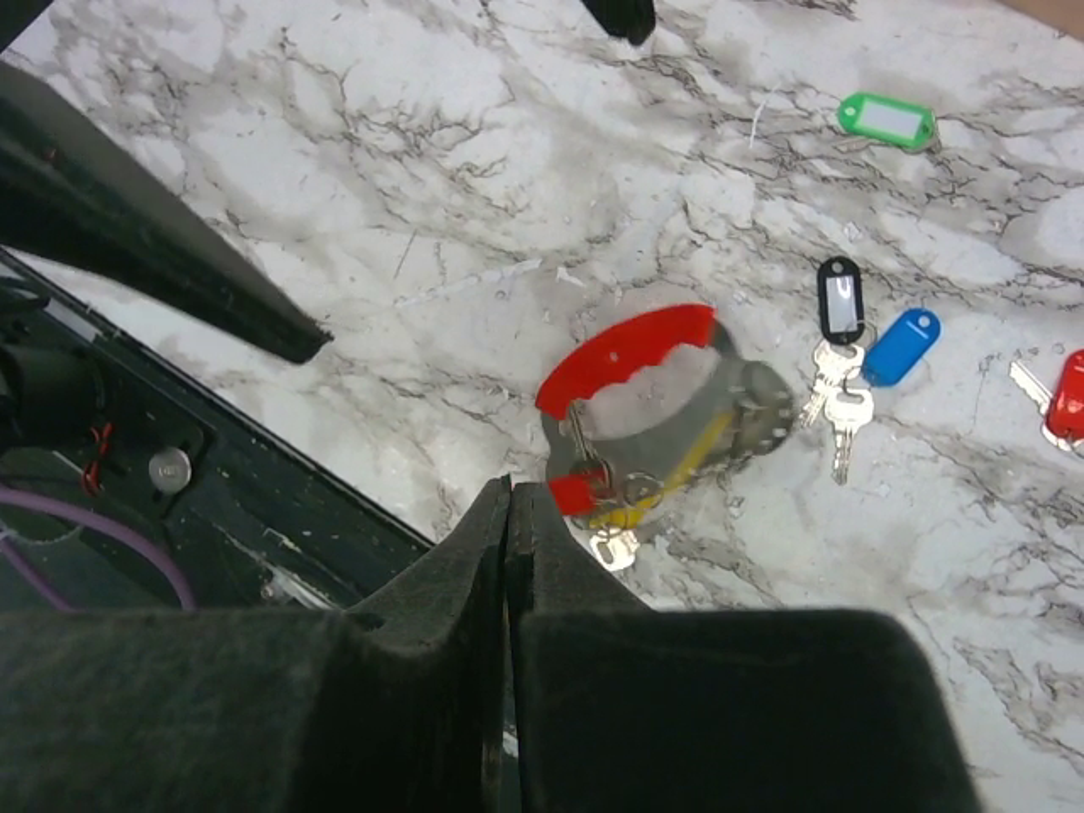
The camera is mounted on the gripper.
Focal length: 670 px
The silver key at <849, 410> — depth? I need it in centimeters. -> Around 35.9 cm.
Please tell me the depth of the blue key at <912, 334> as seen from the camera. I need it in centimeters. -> Around 35.1 cm.
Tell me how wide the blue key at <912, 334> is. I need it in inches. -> Around 0.8 in.
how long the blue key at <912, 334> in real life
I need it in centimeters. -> Around 4.8 cm.
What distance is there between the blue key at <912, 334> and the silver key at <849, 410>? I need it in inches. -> Around 2.0 in.
